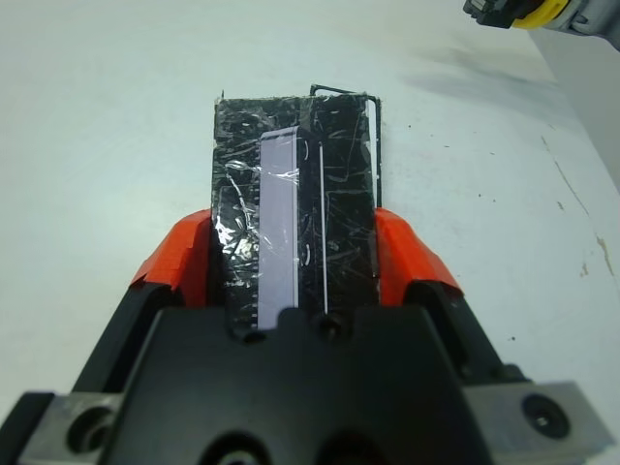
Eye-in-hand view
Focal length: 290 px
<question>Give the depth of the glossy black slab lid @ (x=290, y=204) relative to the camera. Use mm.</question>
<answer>Roughly 111 millimeters</answer>
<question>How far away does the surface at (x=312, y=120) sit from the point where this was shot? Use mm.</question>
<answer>Roughly 120 millimeters</answer>
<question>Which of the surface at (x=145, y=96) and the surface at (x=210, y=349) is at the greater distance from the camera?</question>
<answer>The surface at (x=145, y=96)</answer>
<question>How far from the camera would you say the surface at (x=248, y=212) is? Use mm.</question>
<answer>Roughly 112 millimeters</answer>
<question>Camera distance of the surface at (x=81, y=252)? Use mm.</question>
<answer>Roughly 145 millimeters</answer>
